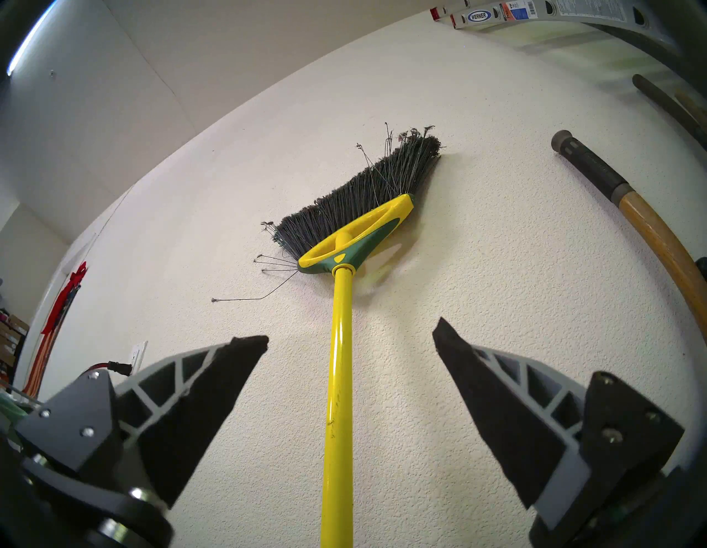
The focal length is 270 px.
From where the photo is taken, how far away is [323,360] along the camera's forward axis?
388mm

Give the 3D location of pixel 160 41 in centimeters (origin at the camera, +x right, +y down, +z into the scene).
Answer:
(-134.2, -161.4, 147.0)

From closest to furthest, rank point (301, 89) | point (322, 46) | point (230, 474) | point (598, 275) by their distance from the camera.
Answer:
point (598, 275), point (230, 474), point (301, 89), point (322, 46)

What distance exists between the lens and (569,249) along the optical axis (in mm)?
319

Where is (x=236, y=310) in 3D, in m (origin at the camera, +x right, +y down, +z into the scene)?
(-0.233, 0.085, 0.541)

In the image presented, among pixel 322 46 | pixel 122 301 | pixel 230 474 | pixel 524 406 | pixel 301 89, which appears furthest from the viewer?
pixel 322 46

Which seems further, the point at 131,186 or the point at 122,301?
the point at 131,186

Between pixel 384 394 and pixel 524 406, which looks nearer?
pixel 524 406

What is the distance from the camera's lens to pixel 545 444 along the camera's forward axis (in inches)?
1.88

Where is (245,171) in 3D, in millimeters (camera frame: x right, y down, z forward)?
(-394, -370, 988)

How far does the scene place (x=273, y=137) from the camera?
107.7 cm

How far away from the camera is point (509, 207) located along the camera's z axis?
0.40 metres

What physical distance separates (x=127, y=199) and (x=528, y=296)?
280.3cm

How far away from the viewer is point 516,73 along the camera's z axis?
1.994 ft

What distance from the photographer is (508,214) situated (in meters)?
0.39

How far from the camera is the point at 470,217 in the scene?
1.378 ft

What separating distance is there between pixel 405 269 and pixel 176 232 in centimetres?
91.7

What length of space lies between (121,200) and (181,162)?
41.80 inches

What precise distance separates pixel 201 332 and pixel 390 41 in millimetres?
1616

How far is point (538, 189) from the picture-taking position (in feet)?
1.28

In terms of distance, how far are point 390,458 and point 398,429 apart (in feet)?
0.10

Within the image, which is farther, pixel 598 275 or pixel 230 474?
pixel 230 474

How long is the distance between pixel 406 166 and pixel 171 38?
7.198 feet
